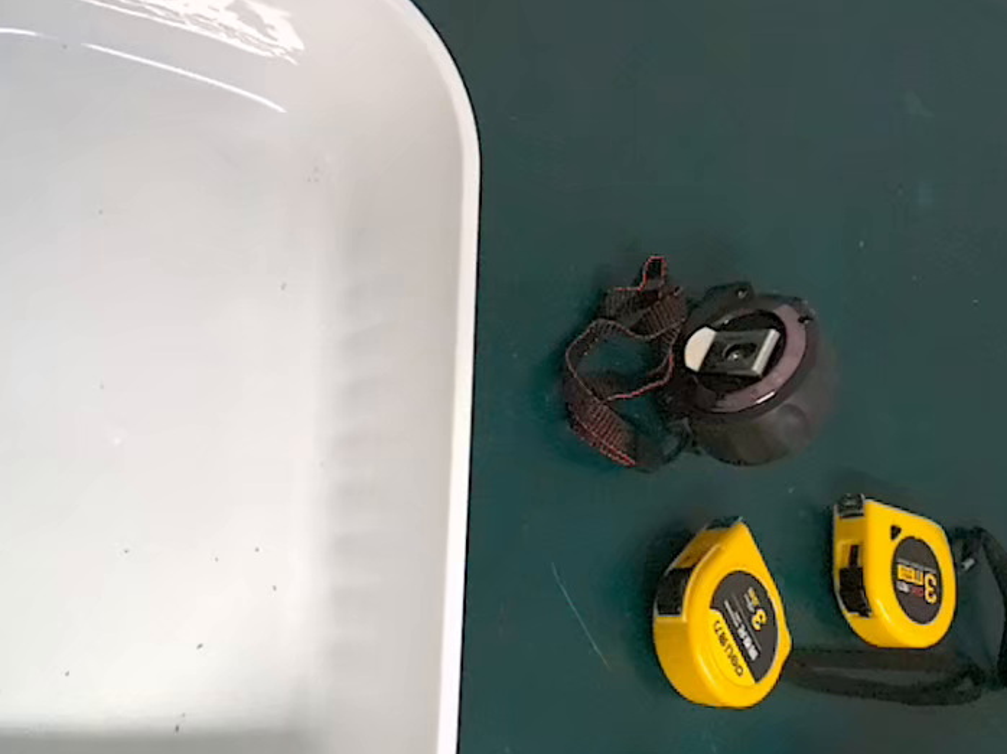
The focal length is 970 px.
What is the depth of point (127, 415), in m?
0.282
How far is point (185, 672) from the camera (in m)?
0.282
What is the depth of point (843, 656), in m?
0.406
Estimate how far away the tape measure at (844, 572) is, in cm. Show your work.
True size ≈ 7.7 cm
Opposite edges: (843, 501), (846, 695)
Size in pixels = √((846 − 843)² + (695 − 501)²) = 194 px
Distance from the camera = focal length × true size ÷ size in pixels = 970 × 7.7 ÷ 194 = 38.5 cm
